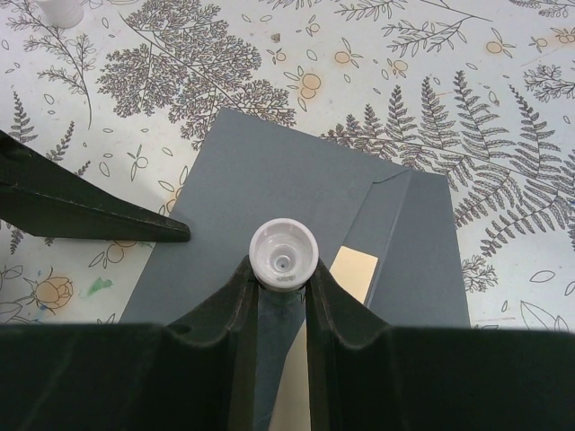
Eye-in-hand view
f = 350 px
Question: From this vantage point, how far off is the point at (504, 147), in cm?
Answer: 18.7

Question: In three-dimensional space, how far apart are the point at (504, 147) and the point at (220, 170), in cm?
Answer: 15.2

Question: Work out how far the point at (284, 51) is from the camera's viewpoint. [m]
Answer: 0.207

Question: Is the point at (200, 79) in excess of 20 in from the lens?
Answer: no

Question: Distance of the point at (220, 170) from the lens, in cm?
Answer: 18.8

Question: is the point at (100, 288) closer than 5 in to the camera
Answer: no

